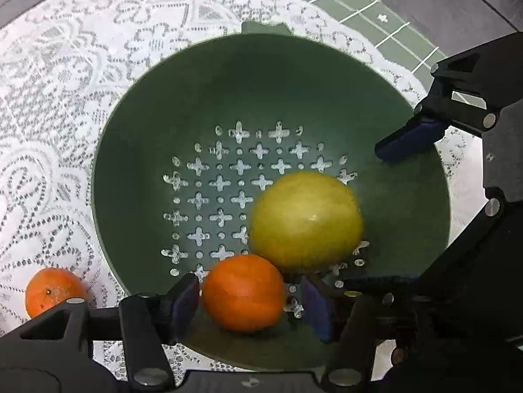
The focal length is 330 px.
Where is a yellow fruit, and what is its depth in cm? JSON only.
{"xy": [305, 223], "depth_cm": 17.9}
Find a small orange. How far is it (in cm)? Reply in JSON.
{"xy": [244, 289], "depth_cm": 15.4}
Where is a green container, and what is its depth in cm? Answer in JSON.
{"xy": [185, 133], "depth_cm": 23.2}
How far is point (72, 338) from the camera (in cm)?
7.1
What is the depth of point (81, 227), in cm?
22.5
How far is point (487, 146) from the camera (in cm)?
10.5
